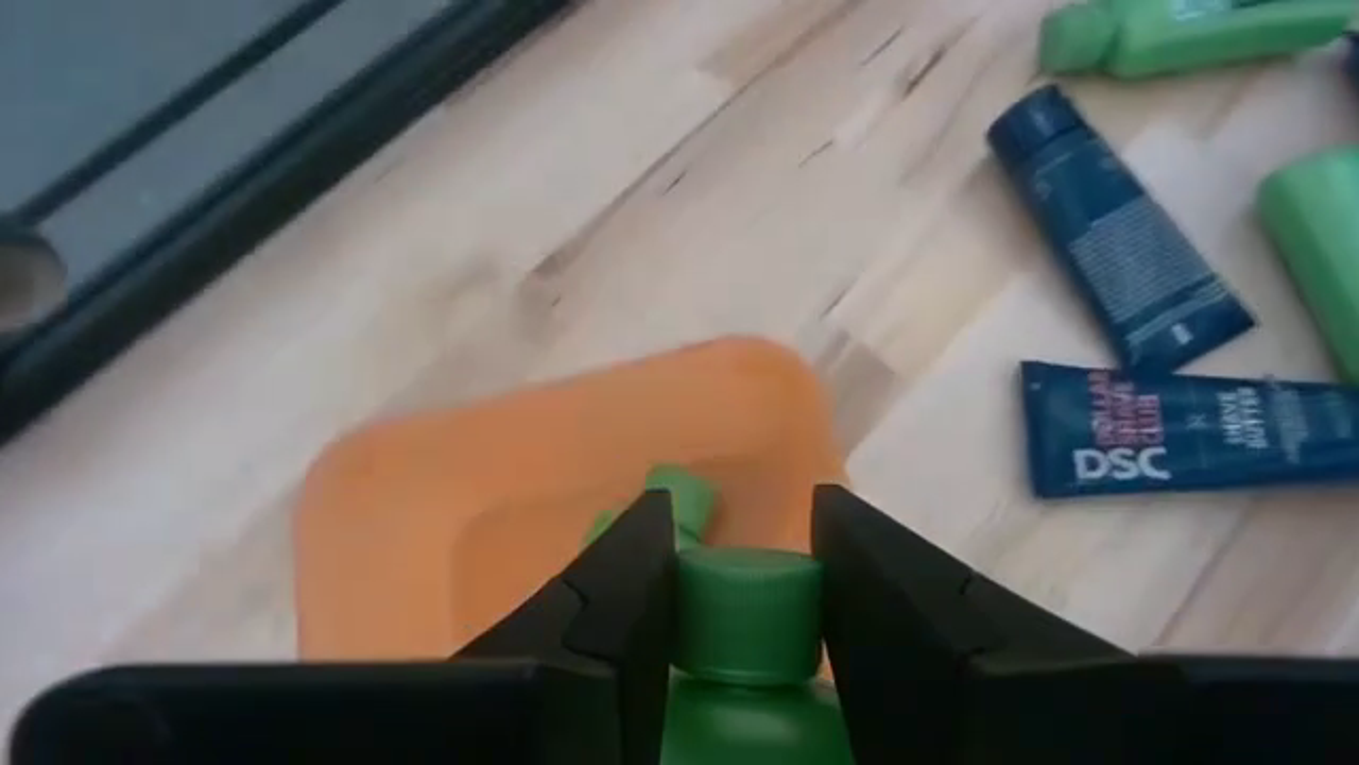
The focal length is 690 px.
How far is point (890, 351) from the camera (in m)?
0.235
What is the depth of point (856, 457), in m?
0.223
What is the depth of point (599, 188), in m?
0.272
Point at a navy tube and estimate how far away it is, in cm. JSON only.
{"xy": [1134, 434], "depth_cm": 20.4}
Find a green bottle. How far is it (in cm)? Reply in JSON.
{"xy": [1130, 39], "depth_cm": 25.0}
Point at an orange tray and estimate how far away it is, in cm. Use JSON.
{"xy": [455, 498], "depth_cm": 23.7}
